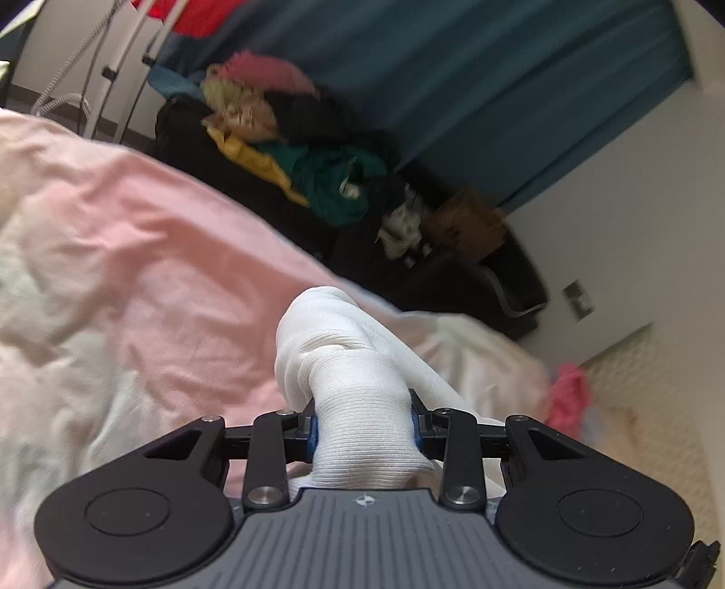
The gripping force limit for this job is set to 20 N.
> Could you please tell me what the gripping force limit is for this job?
The gripping force limit for this job is 20 N.
> Which is nearest the camera out of the point @ (485, 284) and point (583, 166)?
the point @ (485, 284)
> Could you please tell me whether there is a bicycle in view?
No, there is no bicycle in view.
> Is it more than 0.19 metres from the camera to point (364, 456)?
no
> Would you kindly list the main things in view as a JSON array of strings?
["black gripper", "white ribbed fabric item", "pink and white patterned bedding", "dark container or bag holding colorful fabric items", "blue curtain-like fabric", "light-colored wall", "bright pink fabric item"]
> From this vantage point, how far off is point (313, 99) in m?
0.947 metres
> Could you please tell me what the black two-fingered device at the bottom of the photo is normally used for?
It is a gripper, normally used for grasping and holding objects.
> Who is nearer to the camera, point (279, 36) or point (543, 93)?
point (279, 36)
